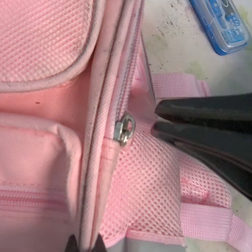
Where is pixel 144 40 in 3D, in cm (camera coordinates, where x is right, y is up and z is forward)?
(2.0, 9.6, 25.3)

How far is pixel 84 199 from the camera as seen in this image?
80 mm

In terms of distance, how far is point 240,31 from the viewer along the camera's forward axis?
0.304m

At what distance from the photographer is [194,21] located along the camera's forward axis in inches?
11.69

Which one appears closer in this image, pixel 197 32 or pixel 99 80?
pixel 99 80

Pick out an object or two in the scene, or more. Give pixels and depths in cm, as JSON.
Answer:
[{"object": "metal slider", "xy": [126, 130], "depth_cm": 8.9}]

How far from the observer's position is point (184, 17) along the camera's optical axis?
0.291 metres

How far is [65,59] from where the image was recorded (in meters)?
0.090

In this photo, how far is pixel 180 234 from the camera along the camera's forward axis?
0.139m

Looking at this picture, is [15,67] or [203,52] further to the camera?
[203,52]

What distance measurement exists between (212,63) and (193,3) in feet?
0.270

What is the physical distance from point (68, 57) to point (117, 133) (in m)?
0.041

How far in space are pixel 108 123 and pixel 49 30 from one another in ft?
0.165

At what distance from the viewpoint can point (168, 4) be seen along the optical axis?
0.285 m

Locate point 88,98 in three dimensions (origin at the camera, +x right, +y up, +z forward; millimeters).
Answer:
(-17, 11, 86)

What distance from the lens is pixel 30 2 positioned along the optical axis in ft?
0.284

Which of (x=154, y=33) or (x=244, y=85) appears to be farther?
(x=244, y=85)

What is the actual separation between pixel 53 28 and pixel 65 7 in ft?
0.036
